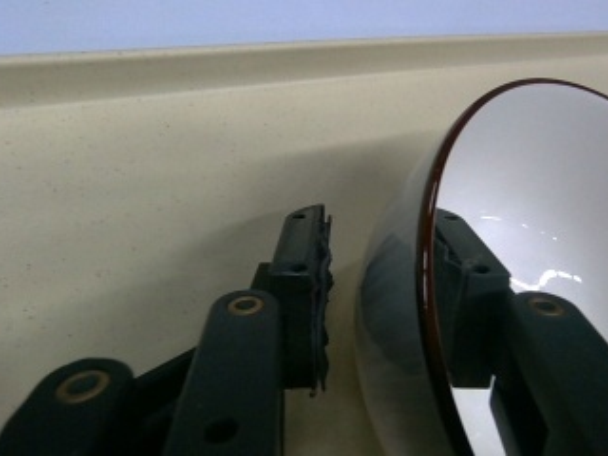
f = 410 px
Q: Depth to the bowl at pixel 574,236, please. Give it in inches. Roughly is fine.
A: 6in
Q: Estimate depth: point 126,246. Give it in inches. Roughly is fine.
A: 5in
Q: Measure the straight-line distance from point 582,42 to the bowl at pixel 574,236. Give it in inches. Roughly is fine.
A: 5in
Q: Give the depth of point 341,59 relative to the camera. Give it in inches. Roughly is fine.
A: 6in
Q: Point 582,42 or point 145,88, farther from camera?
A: point 582,42
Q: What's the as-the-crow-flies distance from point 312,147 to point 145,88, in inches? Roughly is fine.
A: 2in
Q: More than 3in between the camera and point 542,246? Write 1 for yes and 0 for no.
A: 1
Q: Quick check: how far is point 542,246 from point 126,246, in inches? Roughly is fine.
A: 6in
